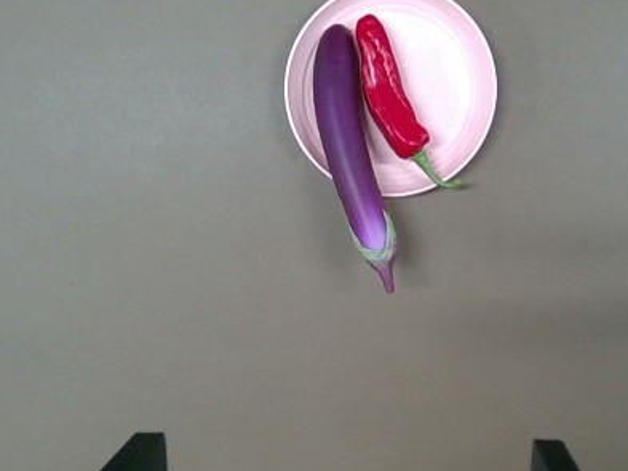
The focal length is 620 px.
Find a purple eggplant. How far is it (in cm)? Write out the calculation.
Position in the image: (336, 67)
Opposite edges: (325, 31), (375, 270)
Size in the image = sqrt((375 - 325)^2 + (270 - 31)^2) = 244 px
True size ≈ 22.2 cm
Depth = focal length * true size / size in the image = 620 * 22.2 / 244 = 56.4 cm
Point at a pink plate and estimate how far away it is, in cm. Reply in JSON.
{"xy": [445, 59], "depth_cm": 59.4}
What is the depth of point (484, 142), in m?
0.607
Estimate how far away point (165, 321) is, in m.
0.631
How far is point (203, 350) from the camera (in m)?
0.635
